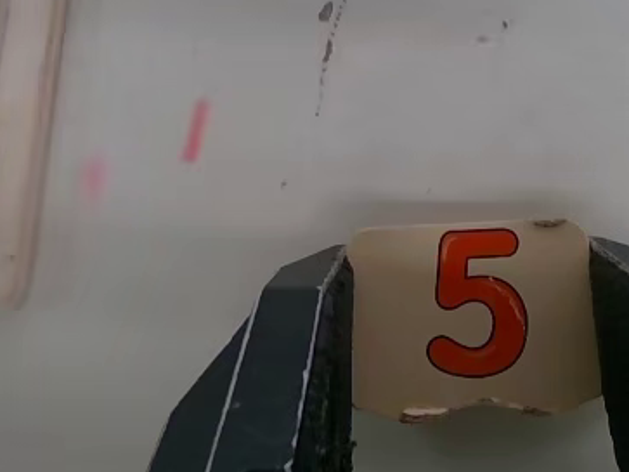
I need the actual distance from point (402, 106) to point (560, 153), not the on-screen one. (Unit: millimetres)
Approximately 28mm.

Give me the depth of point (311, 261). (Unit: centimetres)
It's 9.5cm away.

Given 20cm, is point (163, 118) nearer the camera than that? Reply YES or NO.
YES

